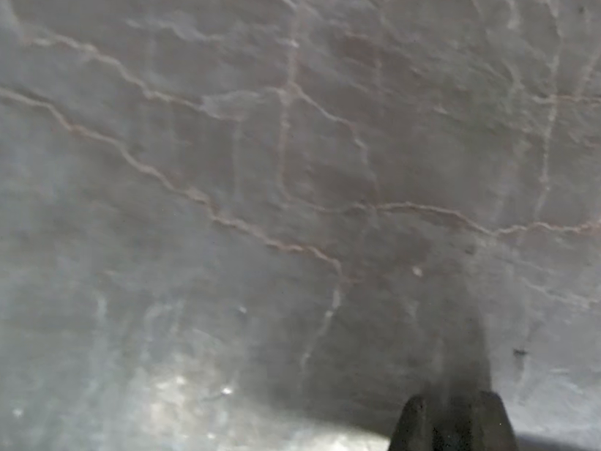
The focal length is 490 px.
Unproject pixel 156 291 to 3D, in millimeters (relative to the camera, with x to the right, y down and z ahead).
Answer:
(-23, 10, 100)

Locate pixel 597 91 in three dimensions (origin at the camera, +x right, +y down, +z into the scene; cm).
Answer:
(5.2, -2.2, 7.5)

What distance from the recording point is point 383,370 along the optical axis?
97mm

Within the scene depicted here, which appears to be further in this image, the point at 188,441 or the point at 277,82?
the point at 188,441

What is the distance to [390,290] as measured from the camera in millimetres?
92

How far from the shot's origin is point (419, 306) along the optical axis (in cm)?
9.2

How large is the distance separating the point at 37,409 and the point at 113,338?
0.018 metres

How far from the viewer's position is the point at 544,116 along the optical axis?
7.8 centimetres

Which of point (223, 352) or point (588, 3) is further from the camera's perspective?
point (223, 352)

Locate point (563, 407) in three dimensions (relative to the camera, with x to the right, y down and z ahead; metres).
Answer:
(0.053, 0.035, 0.094)

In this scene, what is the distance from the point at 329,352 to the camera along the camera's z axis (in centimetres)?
9.8

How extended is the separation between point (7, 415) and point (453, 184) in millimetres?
87

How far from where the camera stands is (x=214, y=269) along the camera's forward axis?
97 mm

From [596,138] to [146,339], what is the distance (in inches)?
3.45

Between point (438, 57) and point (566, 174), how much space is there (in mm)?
31

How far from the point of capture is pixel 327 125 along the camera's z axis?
86 mm

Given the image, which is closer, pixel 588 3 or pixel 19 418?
pixel 588 3

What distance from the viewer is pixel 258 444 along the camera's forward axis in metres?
0.105

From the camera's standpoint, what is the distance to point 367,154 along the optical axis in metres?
0.086

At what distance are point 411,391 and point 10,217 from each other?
7.4cm

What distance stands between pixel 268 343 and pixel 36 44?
59 millimetres
